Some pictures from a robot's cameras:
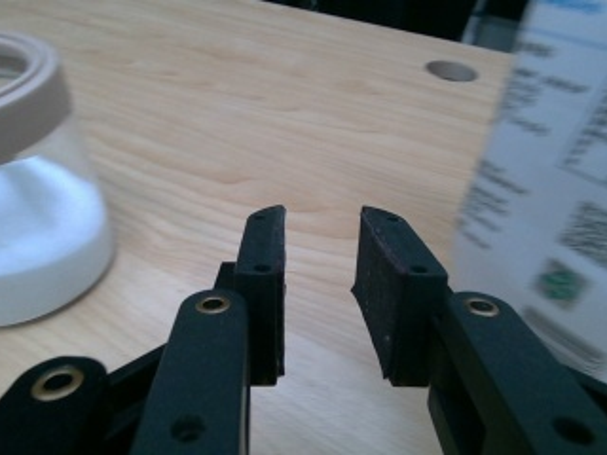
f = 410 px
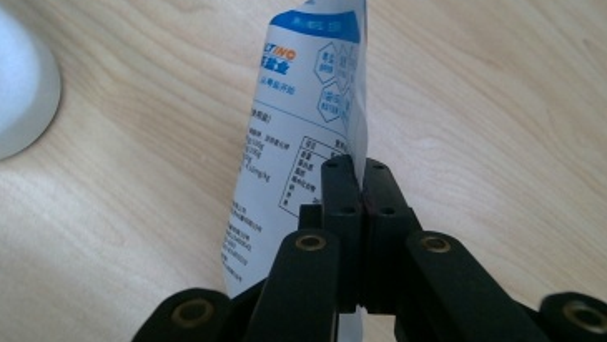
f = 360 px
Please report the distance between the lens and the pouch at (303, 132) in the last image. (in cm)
Roughly 13.7 cm.
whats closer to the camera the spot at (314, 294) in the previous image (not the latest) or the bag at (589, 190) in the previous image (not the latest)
Looks like the bag at (589, 190) in the previous image (not the latest).
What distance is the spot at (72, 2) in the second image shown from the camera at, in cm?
20.1 cm or so.
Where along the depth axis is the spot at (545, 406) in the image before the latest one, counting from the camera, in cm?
It's roughly 5.2 cm from the lens.
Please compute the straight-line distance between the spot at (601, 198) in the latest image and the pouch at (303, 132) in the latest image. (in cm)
It's about 23.2 cm.
